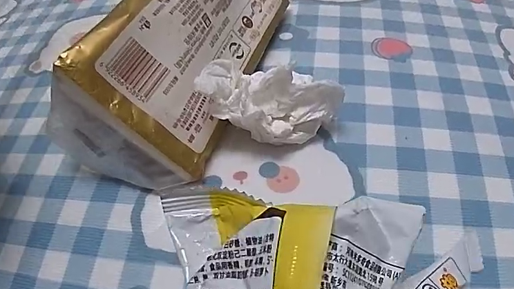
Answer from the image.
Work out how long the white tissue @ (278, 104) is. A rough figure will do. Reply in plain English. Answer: I'd put the white tissue @ (278, 104) at 6 cm.
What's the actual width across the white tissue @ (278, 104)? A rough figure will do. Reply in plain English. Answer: That'd be about 3 cm.
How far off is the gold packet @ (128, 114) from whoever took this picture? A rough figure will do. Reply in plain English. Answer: About 17 cm.
